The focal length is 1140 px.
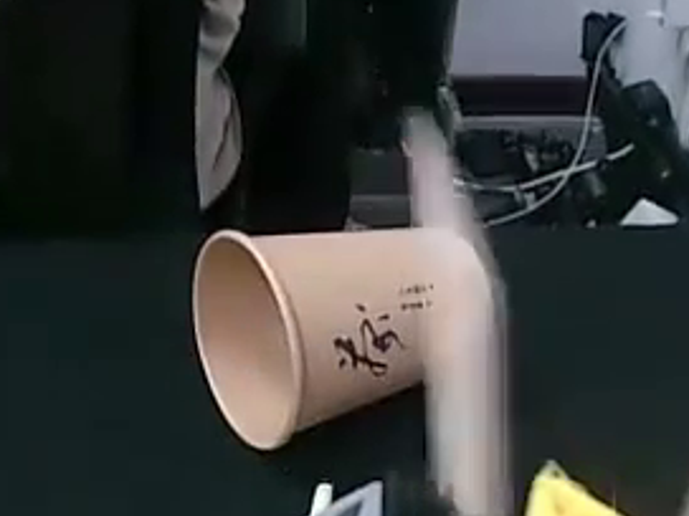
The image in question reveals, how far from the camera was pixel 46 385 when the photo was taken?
426 mm

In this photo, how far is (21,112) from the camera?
0.66 m

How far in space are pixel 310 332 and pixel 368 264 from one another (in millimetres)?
37

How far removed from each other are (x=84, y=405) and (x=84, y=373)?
0.053 feet

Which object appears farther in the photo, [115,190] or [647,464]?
[115,190]

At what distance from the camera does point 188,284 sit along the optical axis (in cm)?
47.1

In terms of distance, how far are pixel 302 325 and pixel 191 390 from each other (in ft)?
0.28

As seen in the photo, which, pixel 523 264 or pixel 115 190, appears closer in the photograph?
pixel 523 264

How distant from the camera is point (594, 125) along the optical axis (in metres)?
1.52

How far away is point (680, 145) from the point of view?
1.35 meters

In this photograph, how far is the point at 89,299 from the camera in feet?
1.51

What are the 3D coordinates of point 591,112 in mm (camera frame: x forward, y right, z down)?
(1532, 333, -198)

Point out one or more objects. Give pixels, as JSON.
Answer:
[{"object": "chopstick", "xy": [457, 322]}]

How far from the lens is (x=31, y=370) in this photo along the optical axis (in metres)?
0.43

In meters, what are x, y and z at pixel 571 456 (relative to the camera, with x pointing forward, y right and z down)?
(0.399, 0.080, 0.071)

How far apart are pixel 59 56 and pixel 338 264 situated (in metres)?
0.32

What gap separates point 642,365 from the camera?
43.5 cm
